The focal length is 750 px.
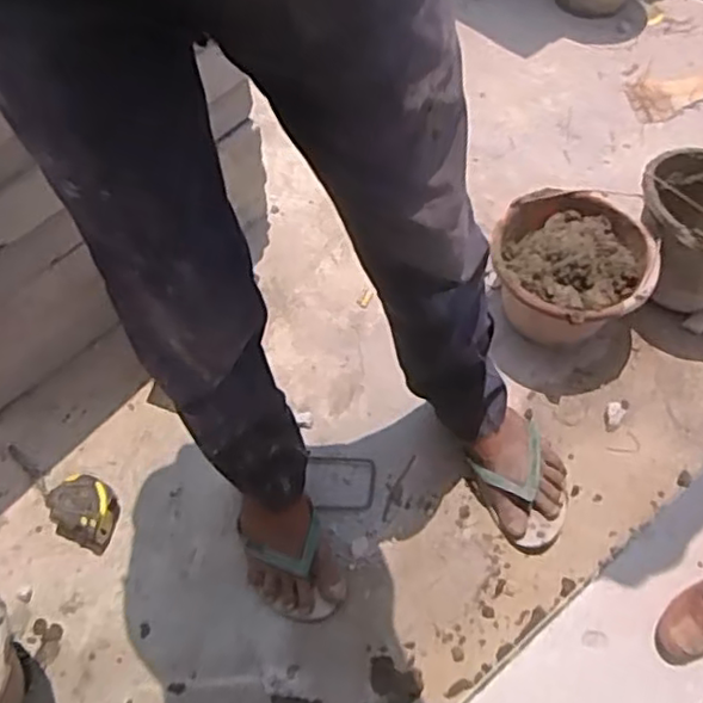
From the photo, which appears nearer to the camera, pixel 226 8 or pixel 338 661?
pixel 226 8

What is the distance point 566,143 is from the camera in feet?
4.640

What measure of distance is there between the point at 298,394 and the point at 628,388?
501 millimetres

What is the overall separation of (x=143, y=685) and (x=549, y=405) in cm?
67.8

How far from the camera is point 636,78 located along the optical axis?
4.924ft

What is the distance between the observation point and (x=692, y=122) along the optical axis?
1433mm

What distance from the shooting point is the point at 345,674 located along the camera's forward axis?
3.116 feet

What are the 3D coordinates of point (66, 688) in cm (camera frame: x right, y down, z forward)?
(-35.4, 41.7, 93.8)

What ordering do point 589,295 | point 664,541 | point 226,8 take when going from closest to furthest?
point 664,541, point 226,8, point 589,295

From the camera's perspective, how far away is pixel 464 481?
1.080 meters

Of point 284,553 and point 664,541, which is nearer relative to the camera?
point 664,541

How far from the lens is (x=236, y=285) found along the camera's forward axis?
67.8 cm

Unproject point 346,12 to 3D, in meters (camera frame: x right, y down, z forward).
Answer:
(-0.003, -0.242, 0.538)

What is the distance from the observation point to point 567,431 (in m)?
1.114

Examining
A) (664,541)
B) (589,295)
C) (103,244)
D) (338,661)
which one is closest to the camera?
(664,541)

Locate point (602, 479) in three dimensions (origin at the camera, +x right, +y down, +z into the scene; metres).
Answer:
(0.354, 0.181, 1.069)

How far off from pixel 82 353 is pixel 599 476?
0.805 m

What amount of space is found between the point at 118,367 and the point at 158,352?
1.694 feet

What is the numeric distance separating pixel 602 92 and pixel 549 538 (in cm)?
92.3

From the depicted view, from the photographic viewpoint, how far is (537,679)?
0.372 meters

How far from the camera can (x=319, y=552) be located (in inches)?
39.09

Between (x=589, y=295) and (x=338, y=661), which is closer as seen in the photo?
(x=338, y=661)

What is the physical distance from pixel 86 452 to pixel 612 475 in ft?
2.510
